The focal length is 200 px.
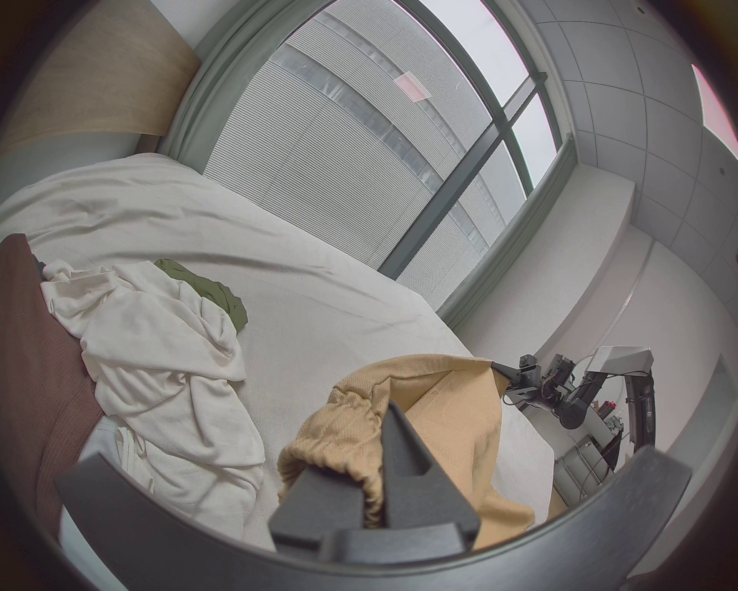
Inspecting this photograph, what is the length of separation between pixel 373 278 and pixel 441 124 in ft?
3.847

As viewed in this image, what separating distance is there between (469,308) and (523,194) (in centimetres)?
132.0

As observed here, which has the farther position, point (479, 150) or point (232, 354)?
point (479, 150)

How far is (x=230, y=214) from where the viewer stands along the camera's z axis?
54.3cm

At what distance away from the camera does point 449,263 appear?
1.641 metres

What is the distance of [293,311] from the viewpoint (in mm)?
394

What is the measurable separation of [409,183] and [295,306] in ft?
4.022

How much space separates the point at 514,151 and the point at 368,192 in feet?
4.844

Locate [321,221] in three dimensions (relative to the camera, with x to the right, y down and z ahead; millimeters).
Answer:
(-290, -455, 1148)

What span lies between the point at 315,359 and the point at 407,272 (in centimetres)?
131.1

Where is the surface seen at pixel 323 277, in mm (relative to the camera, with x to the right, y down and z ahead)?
(-148, -61, 632)

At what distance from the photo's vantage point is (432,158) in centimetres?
118.6

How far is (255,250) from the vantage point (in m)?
0.477

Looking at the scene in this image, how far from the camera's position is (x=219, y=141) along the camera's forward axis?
677mm

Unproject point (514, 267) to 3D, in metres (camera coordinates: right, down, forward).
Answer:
(1.522, -0.297, 1.785)

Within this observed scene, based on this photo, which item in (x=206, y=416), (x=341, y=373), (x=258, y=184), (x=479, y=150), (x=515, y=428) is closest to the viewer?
(x=206, y=416)

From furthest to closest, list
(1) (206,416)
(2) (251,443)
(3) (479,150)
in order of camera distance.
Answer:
(3) (479,150), (2) (251,443), (1) (206,416)

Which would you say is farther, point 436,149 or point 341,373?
point 436,149

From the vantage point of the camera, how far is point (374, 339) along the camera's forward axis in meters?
0.514

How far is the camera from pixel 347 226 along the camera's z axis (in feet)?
4.069

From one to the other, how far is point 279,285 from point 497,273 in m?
2.017

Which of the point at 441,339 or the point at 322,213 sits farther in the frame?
the point at 322,213

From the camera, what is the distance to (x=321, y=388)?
0.936 feet
